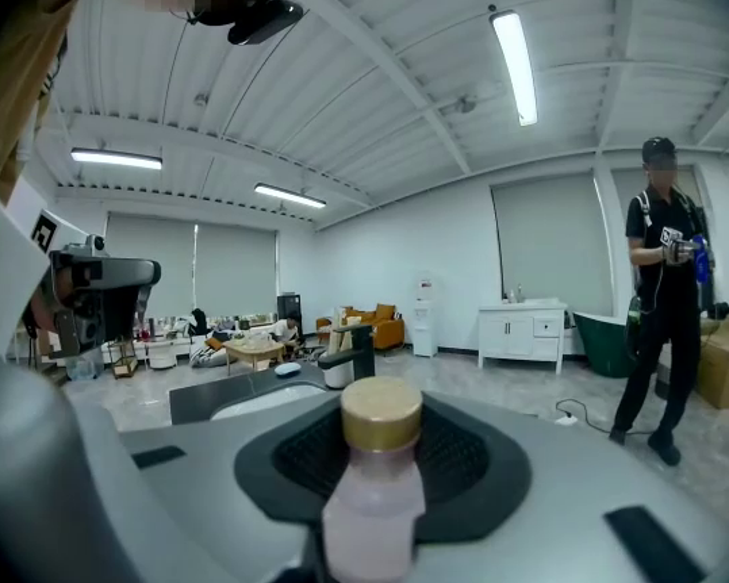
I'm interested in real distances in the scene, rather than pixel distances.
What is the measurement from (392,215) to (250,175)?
7.959 feet

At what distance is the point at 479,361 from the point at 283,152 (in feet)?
11.697

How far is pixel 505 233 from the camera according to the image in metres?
2.410

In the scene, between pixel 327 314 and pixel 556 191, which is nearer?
pixel 556 191

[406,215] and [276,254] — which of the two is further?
[276,254]

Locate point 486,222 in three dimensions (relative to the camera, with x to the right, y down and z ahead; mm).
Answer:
(1727, -998, 2541)

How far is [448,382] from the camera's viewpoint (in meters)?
1.951

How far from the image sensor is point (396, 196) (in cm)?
328.4

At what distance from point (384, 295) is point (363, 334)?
10.505ft

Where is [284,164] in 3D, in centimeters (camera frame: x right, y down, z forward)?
(-108.5, -168.2, 239.8)

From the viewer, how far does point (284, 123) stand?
175.4cm

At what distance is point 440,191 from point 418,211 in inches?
19.19

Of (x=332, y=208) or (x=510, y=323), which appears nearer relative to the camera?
(x=510, y=323)

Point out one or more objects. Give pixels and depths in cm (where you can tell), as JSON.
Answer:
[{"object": "dark tap", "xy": [352, 353], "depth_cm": 46.6}, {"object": "counter", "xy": [214, 403], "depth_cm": 43.4}, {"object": "small pale pink bottle", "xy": [372, 509]}]

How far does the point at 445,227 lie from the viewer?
293.3 cm

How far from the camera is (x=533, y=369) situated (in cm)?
178.8

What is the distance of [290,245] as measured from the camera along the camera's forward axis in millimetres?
4559

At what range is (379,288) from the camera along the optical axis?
12.294 feet
